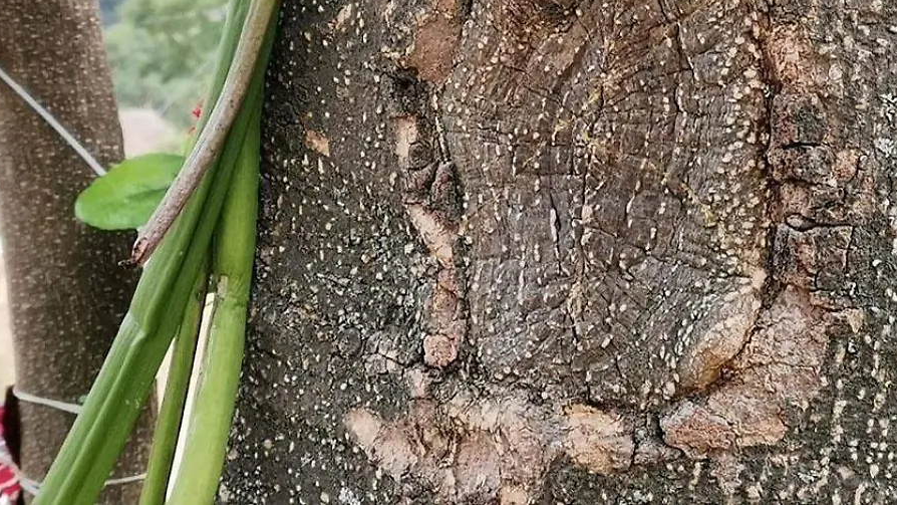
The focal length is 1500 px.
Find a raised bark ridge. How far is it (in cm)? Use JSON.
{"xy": [611, 193], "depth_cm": 50.4}
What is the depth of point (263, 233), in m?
0.56
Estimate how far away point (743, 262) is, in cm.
49.9
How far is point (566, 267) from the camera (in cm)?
50.7
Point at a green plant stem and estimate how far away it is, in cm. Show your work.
Position in the image: (223, 334)
Edge pixels: (195, 504), (256, 124)
Size in the image = sqrt((256 - 195)^2 + (504 - 124)^2) = 385 px
Physical size ≈ 14.1 cm
Distance from the camera = focal length * physical size / size in the image = 1500 * 14.1 / 385 = 54.9 cm
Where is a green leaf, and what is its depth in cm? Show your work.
Position in the image: (126, 192)
Edge pixels: (81, 221), (181, 158)
Size in the image = sqrt((181 - 81)^2 + (221 - 158)^2) = 118 px
Physical size ≈ 5.3 cm
Distance from the camera = focal length * physical size / size in the image = 1500 * 5.3 / 118 = 67.4 cm
